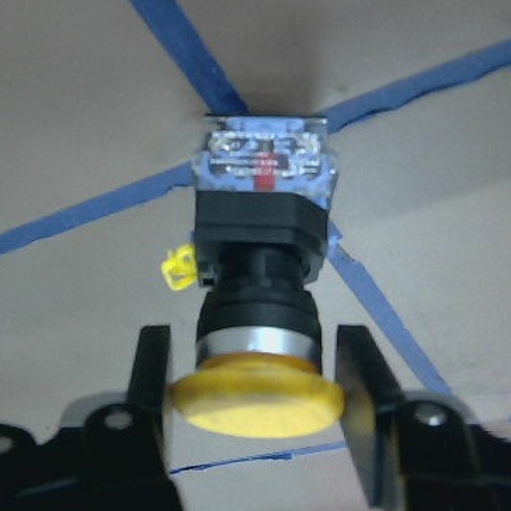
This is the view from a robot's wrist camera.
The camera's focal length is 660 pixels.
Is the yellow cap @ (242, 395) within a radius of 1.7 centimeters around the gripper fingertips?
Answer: nope
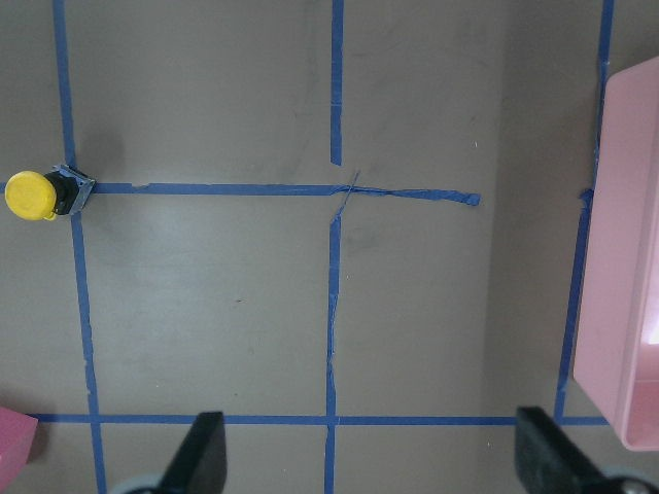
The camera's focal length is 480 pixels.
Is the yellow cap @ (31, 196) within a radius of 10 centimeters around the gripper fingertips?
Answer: nope
